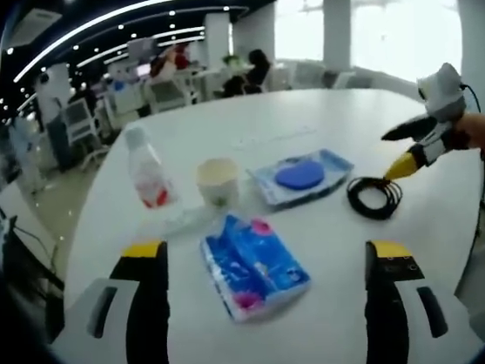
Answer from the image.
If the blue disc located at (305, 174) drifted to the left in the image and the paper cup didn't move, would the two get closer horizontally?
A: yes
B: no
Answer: A
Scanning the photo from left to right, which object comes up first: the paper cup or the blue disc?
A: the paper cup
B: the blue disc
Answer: A
